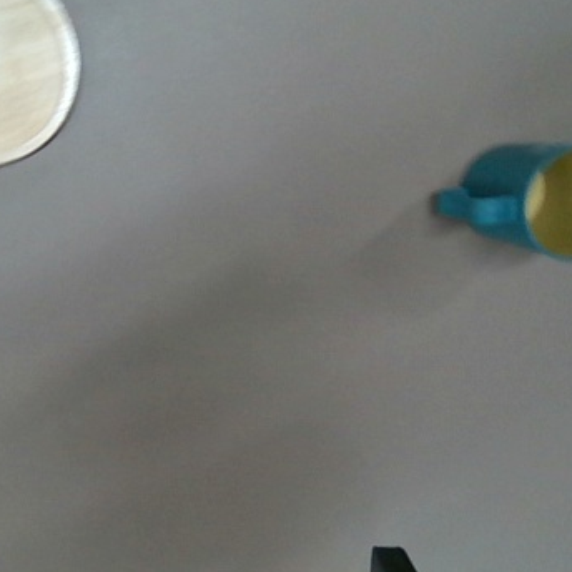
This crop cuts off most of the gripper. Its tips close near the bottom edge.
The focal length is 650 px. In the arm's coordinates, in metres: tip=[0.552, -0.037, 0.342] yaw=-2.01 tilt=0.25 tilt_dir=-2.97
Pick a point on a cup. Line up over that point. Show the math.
Cup: pixel (556, 200)
Spot straight below the gripper: (141, 268)
Gap right in the image ≈ 0.311 m
Gap up in the image ≈ 0.044 m
Image right, in the arm's axes = (cos(yaw), sin(yaw)) = (cos(-2.01), sin(-2.01)) = (-0.425, -0.905)
Image up, in the arm's axes = (-sin(yaw), cos(yaw)) = (0.905, -0.425)
Move = gap right × image right + gap up × image up = 0.311 × (-0.425, -0.905) + 0.044 × (0.905, -0.425) = (-0.092, -0.300) m
New position = tip + move = (0.552, -0.037) + (-0.092, -0.300) = (0.460, -0.337) m
Distance to move = √((-0.092)² + (-0.300)²) = 0.314 m
Lined up before moving (within 0.02 m)? 0.314 ≥ 0.02, so no
